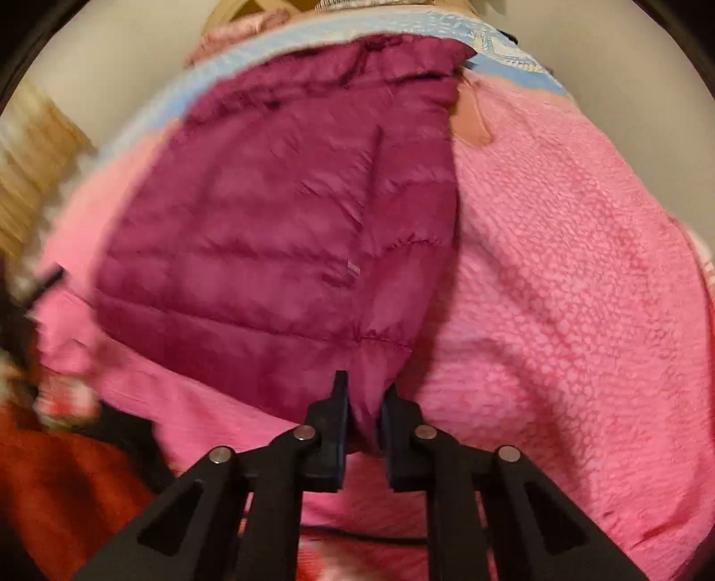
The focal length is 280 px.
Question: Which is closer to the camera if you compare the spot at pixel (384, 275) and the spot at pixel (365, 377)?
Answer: spot at pixel (365, 377)

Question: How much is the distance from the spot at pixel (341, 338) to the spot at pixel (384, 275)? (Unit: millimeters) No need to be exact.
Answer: 38

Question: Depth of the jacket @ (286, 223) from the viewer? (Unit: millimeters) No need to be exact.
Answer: 173

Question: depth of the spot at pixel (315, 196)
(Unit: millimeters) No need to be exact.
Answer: 177

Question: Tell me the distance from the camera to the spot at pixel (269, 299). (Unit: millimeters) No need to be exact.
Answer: 157

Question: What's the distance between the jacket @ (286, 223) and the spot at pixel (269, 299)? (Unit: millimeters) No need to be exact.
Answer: 54

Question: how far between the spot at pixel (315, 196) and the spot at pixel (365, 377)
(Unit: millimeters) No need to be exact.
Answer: 131

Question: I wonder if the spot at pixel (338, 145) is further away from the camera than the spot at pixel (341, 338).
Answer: yes

